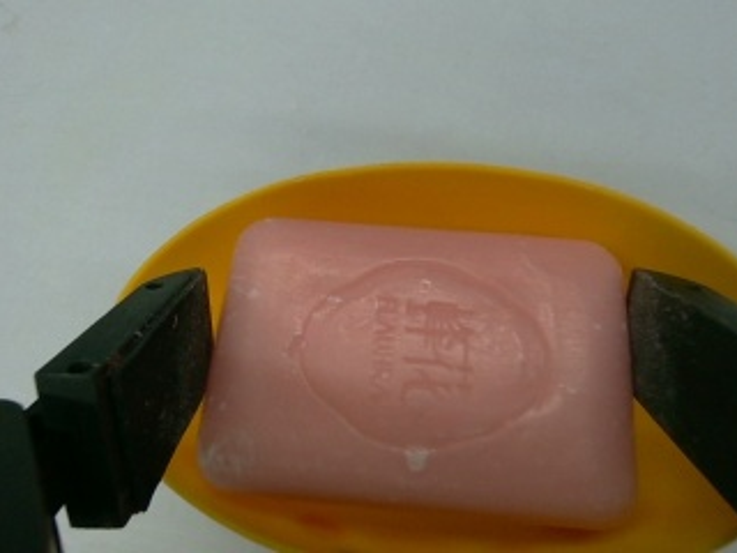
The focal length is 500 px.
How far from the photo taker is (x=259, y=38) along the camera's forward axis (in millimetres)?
197

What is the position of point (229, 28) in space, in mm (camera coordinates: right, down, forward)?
(-56, -100, 201)

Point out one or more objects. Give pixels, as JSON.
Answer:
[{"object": "pink soap bar", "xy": [420, 369]}]

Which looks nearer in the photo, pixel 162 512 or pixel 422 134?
pixel 162 512

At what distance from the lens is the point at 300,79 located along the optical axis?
0.19 meters

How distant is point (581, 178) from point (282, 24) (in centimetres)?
12.9

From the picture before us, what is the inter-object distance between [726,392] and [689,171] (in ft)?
0.35

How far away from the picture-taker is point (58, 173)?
0.629ft

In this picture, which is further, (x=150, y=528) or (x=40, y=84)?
(x=40, y=84)

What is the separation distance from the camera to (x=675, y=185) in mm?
152

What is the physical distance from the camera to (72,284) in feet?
0.57

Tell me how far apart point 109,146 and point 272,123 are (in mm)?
65

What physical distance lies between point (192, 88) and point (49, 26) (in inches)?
3.29

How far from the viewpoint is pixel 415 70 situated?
18.0cm

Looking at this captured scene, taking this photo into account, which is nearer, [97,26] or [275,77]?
[275,77]

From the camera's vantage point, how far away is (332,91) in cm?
18.3

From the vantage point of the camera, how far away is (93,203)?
18.4 cm

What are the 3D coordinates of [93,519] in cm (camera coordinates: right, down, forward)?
(-3.7, 3.3, 6.8)
